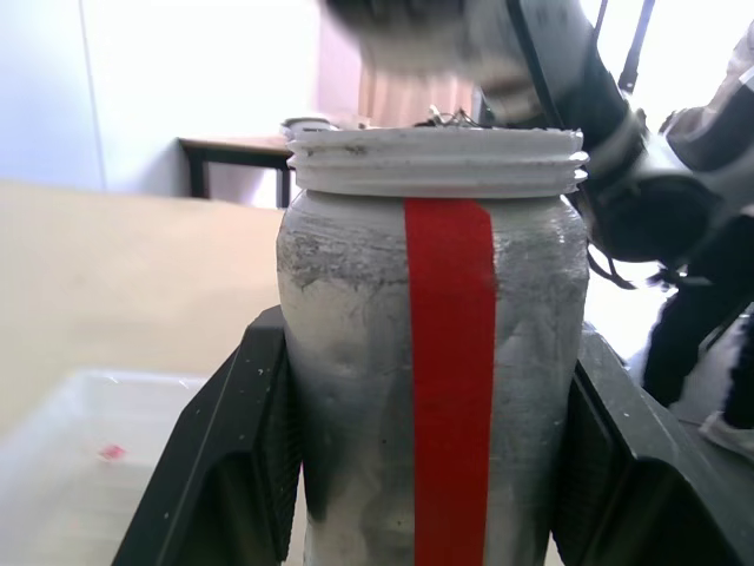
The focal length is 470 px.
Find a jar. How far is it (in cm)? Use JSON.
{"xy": [355, 355], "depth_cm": 6.2}
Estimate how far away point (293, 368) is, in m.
0.07
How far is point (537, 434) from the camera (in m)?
0.06
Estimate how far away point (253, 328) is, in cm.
7.7
